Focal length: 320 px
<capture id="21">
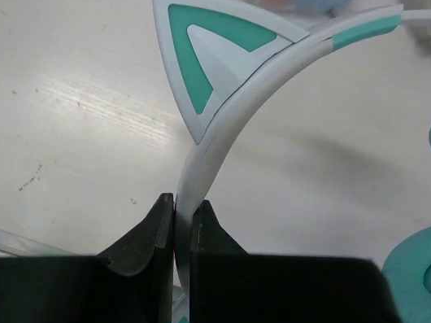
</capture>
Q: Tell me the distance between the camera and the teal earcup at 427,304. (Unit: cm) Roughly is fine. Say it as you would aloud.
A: Sixteen centimetres
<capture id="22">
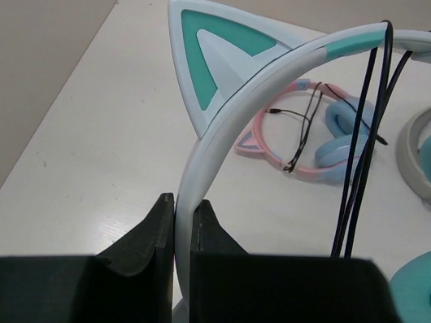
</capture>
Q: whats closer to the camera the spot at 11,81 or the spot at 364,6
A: The spot at 11,81
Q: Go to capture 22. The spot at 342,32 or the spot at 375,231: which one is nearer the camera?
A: The spot at 342,32
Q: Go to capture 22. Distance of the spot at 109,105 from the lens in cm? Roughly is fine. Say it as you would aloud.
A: Fifty-eight centimetres
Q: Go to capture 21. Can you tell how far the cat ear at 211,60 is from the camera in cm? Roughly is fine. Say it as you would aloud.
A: Eleven centimetres
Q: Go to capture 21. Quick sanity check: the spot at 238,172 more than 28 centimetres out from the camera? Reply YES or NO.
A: YES
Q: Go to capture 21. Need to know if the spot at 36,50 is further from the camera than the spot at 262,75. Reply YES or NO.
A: YES
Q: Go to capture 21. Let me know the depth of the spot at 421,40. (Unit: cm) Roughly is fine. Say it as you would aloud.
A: Forty-one centimetres
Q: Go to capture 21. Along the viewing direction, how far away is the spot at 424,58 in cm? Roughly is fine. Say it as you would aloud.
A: Forty-two centimetres
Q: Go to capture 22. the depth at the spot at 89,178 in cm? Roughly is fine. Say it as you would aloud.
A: Fifty-two centimetres
